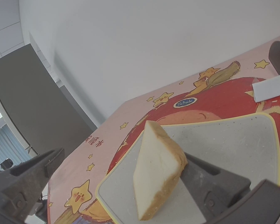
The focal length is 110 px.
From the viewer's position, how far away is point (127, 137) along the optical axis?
309 mm

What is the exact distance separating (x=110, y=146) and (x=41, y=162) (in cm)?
27.3

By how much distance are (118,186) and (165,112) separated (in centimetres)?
21.0

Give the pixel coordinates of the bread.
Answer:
(156, 174)

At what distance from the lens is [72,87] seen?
3.337ft

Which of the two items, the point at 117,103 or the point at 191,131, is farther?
the point at 117,103

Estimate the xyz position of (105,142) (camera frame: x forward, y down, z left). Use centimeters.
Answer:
(36.2, 10.9, 11.8)

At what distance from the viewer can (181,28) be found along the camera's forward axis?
0.943ft

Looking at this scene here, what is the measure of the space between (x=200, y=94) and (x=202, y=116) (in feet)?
0.28

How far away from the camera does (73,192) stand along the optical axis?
0.667 ft

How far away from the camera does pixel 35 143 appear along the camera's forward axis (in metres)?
0.55

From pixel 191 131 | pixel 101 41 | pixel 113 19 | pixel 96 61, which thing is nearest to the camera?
pixel 191 131

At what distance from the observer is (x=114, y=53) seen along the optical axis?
1.576 feet

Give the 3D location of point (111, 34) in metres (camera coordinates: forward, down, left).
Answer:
(0.410, -0.356, 0.118)

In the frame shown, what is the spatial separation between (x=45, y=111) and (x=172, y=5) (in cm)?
96.4

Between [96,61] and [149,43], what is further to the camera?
[96,61]

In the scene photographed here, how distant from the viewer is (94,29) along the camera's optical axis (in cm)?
42.3

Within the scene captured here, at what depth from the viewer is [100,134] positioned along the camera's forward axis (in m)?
0.46
